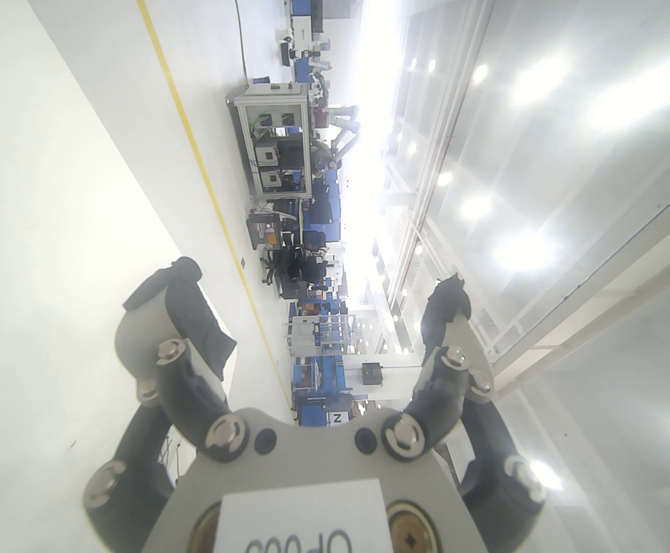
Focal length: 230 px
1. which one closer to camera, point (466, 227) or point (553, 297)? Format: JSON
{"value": "point (553, 297)"}
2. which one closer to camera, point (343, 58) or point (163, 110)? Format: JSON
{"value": "point (163, 110)"}
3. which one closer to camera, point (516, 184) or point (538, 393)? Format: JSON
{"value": "point (516, 184)"}
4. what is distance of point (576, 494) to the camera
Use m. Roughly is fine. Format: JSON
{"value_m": 4.2}
